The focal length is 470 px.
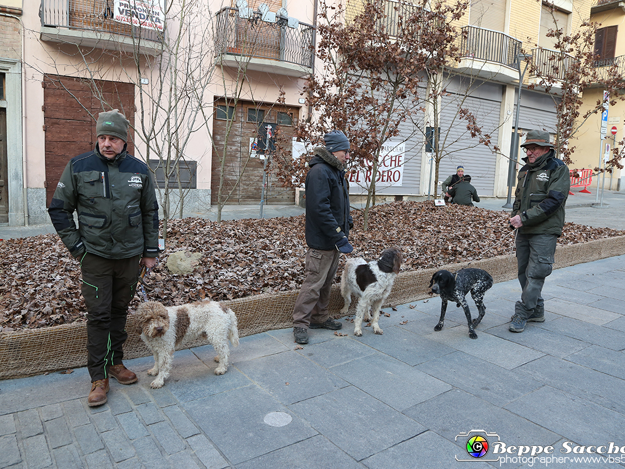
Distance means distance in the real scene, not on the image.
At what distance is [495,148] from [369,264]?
31.0ft

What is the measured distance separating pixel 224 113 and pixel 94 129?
3.73 m

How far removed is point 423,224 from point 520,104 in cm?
1587

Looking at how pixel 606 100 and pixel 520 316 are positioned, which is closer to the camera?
pixel 520 316

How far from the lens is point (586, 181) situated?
27.1 metres

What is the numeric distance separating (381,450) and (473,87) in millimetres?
20036

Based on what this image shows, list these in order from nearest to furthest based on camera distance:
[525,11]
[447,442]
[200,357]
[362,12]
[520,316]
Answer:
[447,442] → [200,357] → [520,316] → [362,12] → [525,11]

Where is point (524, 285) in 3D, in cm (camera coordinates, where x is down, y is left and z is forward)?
(61, -253, 561)

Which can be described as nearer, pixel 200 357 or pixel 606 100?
pixel 200 357

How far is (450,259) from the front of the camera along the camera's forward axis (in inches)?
294

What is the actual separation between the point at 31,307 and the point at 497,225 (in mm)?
9003

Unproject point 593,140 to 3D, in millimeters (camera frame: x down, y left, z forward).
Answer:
(-5639, -16838, 28127)

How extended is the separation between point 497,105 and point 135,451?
22.3 meters

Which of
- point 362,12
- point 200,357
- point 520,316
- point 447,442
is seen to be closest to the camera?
point 447,442

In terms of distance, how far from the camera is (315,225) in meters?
4.68

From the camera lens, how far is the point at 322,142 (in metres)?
8.97

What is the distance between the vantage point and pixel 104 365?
3552mm

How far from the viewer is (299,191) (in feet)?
52.4

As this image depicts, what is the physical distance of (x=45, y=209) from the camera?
12.0 meters

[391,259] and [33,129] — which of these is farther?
[33,129]

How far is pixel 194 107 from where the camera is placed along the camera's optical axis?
489 inches

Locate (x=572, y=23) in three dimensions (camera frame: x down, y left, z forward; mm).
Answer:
(-10745, -13262, 23869)

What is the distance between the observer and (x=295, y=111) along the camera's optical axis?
15473 mm
